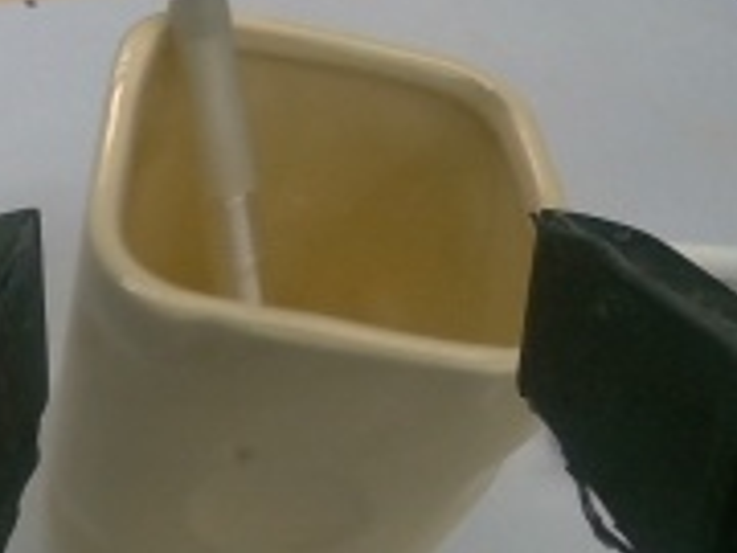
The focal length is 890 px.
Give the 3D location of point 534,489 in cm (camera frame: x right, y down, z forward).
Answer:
(4.5, 6.0, 26.3)

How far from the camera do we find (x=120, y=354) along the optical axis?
0.128 meters

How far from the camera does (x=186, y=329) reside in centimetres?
12.2

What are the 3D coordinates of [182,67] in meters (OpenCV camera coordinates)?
(-0.036, -0.041, 0.169)

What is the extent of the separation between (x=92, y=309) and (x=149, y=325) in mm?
12

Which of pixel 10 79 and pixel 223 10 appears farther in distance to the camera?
pixel 10 79

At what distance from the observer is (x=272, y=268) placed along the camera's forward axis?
0.690 ft

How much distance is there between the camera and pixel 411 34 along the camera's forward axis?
1.380ft

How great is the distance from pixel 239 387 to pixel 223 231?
0.053 metres

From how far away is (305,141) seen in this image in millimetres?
191

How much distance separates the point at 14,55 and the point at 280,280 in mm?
178

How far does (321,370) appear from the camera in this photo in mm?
130

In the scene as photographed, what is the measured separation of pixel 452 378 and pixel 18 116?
224 millimetres

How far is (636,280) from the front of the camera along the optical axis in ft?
0.300

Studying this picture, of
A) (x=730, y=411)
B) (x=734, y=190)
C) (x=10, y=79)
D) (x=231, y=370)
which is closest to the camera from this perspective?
(x=730, y=411)

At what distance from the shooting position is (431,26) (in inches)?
16.95

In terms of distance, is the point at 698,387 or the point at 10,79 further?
the point at 10,79
